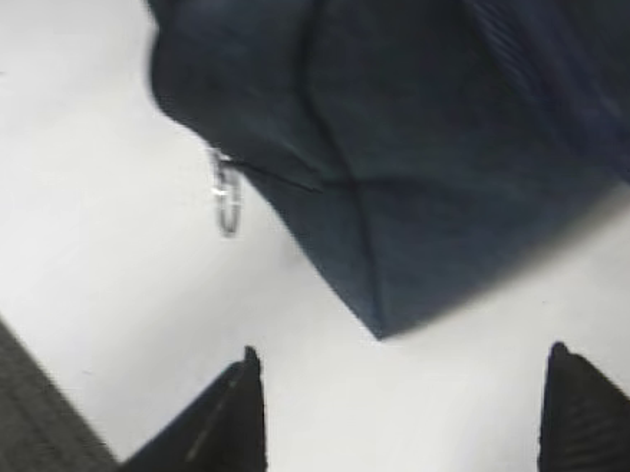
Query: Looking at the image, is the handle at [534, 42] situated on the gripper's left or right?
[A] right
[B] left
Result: [A] right
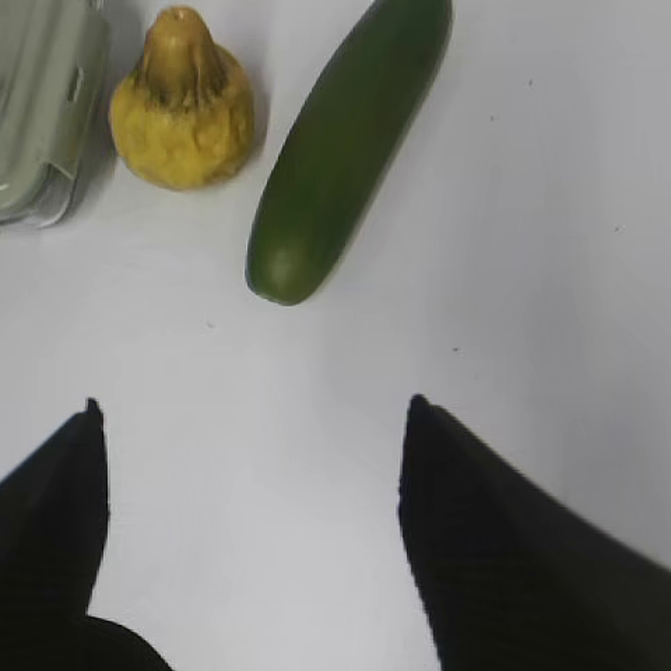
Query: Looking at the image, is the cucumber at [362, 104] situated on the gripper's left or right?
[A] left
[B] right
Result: [B] right
